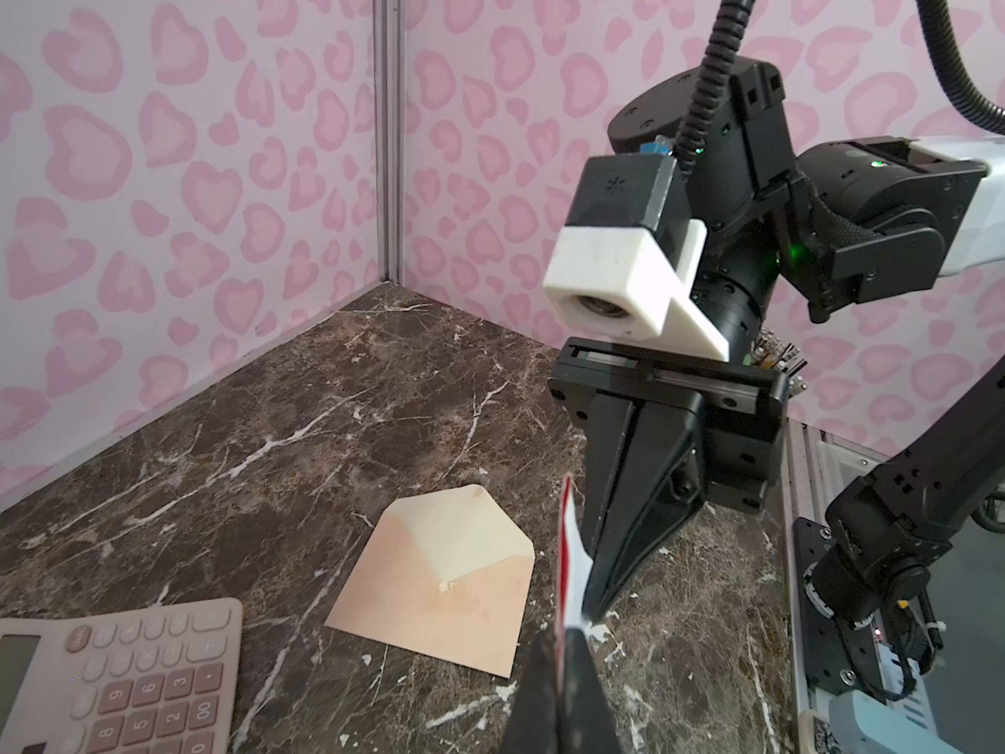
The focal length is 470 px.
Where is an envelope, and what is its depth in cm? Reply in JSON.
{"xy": [431, 597], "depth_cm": 42.6}
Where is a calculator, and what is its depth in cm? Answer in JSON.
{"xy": [87, 711], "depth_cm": 30.4}
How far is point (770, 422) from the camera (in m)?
0.191
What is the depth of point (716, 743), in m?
0.388
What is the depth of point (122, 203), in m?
0.455
